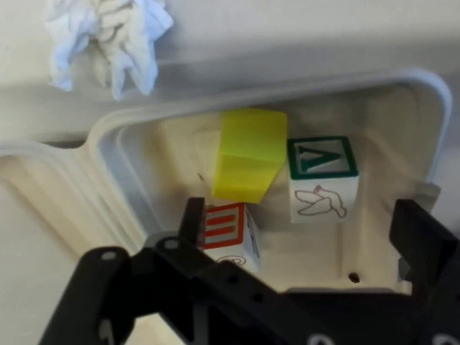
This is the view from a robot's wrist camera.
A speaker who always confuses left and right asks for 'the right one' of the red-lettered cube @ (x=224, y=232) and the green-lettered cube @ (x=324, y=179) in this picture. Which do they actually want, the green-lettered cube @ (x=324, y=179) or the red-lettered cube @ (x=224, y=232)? the red-lettered cube
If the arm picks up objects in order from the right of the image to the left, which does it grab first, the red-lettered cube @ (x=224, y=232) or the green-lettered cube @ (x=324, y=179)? the green-lettered cube
